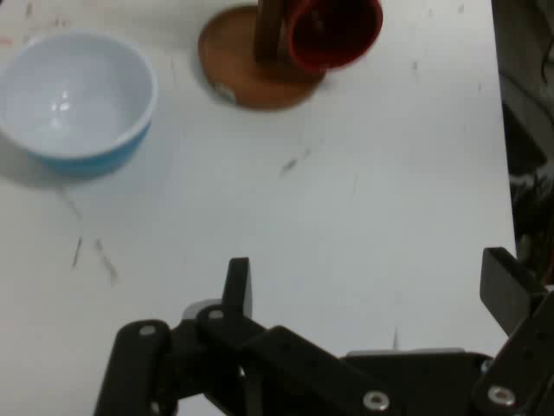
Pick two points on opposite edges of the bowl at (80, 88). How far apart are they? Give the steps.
Physical size ≈ 13.2 cm
Opposite edges: (79, 30), (79, 174)
Size in the image = 174 - 30 = 144 px
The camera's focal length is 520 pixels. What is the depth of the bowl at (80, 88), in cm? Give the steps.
Depth = focal length · physical size / size in the image = 520 · 13.2 / 144 = 47.7 cm
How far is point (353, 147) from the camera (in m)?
0.565
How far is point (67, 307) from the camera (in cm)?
44.5
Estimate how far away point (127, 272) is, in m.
0.467
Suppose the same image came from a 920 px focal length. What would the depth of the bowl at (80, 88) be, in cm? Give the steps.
Depth = focal length · physical size / size in the image = 920 · 13.2 / 144 = 84.3 cm
